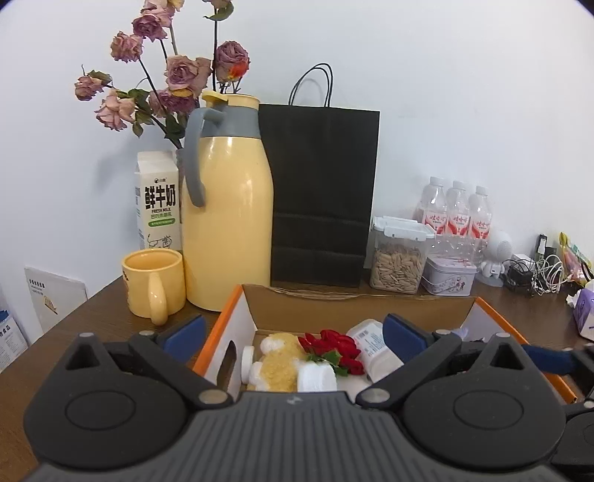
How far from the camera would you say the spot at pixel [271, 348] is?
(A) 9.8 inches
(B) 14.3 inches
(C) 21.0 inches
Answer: A
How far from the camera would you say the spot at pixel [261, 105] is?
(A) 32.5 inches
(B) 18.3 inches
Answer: B
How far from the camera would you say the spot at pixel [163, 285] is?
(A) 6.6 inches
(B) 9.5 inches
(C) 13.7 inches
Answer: C
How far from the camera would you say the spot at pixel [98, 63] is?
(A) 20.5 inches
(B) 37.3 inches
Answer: A
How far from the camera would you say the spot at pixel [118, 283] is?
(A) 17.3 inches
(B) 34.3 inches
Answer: A
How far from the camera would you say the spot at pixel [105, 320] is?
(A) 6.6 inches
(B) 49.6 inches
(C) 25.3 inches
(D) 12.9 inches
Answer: D
